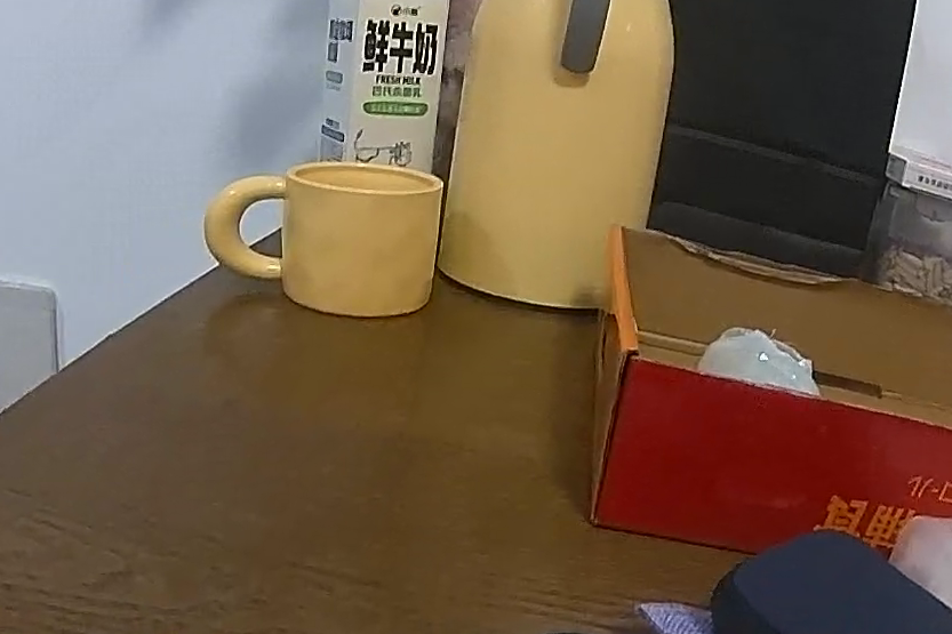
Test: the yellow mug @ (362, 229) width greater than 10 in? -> No.
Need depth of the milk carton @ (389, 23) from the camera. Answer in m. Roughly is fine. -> 0.56
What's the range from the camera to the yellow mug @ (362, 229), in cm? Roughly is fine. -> 47
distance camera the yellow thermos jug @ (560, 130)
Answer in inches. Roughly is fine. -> 20
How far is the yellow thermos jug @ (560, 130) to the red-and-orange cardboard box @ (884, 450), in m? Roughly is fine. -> 0.30
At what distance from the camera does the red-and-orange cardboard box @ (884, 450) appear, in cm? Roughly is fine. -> 28
